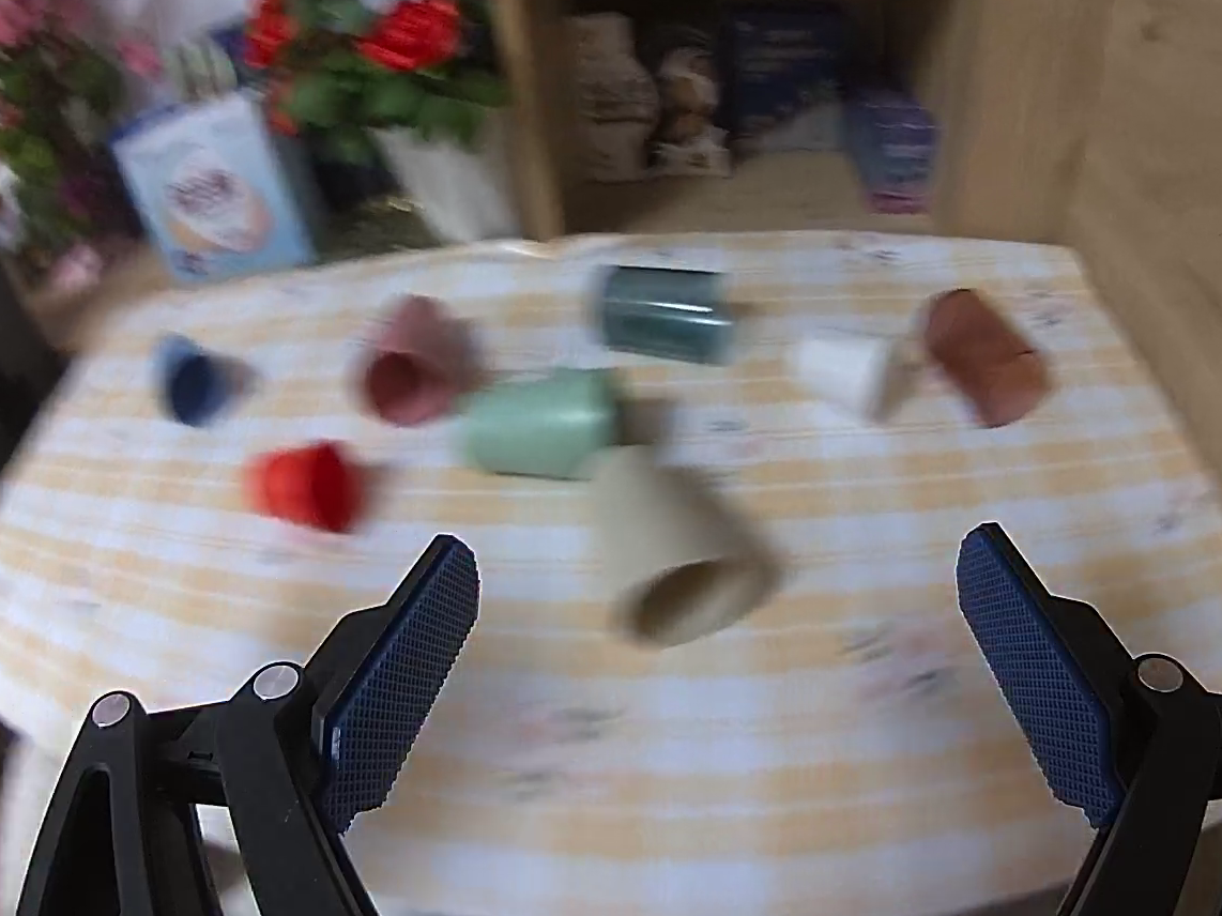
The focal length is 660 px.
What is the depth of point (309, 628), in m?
0.341
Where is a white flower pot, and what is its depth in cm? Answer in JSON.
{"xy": [463, 192], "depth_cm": 59.7}
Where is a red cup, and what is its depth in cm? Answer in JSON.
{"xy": [308, 487], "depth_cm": 36.3}
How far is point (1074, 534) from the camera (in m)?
0.374
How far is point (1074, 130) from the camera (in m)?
0.540
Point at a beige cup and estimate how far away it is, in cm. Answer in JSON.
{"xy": [689, 535], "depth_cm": 32.1}
